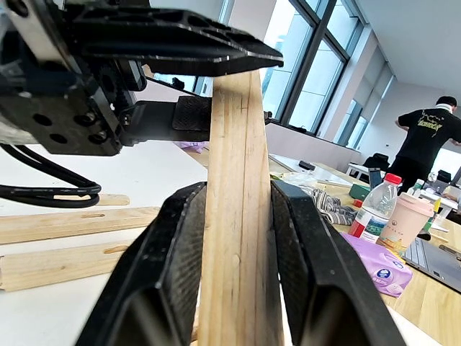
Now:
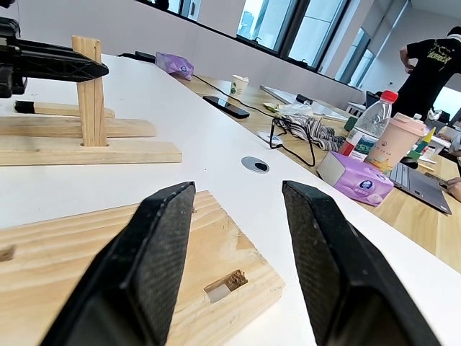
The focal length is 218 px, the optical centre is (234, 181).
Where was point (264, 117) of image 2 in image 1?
hidden
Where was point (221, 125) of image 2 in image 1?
hidden
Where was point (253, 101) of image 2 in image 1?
hidden
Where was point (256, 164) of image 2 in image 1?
hidden
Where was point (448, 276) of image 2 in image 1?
out of view
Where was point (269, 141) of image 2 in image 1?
hidden
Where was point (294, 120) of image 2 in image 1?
hidden
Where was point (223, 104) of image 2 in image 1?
hidden
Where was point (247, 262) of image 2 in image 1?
out of view
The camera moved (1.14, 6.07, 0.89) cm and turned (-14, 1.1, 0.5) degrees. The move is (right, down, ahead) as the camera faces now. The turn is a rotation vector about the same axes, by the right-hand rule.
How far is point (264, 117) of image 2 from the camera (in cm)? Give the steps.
Match in image 1: hidden, so can't triangulate
Depth by eye ≈ 78.2 cm
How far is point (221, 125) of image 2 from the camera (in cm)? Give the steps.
Match in image 1: hidden, so can't triangulate
Depth by eye ≈ 55.0 cm
